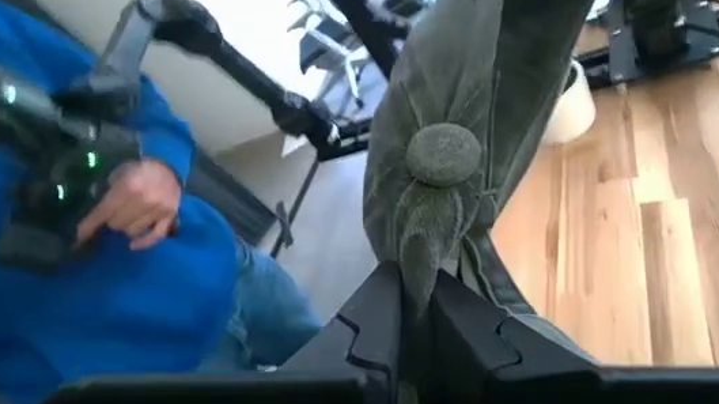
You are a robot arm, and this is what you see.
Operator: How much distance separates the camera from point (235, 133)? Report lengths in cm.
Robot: 356.3
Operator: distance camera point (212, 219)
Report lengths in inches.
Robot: 30.1
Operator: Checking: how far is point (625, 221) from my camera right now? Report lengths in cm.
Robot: 49.3
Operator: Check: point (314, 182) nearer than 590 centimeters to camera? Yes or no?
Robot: yes
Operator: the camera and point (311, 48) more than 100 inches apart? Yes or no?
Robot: yes
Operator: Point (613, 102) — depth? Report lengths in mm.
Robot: 614
